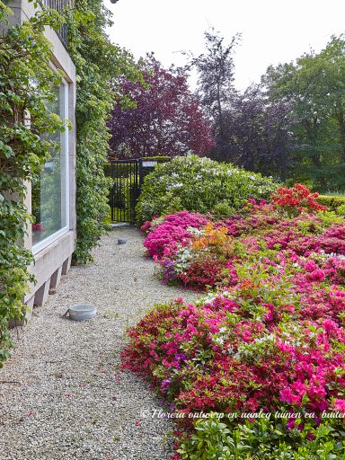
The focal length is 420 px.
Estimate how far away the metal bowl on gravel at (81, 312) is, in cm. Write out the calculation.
Edge pixels: (65, 313), (96, 313)
Actual size ≈ 30.2 cm
Size in the image = 96 − 65 = 31 px
Depth = focal length × actual size ÷ size in the image = 420 × 30.2 ÷ 31 = 409.2 cm
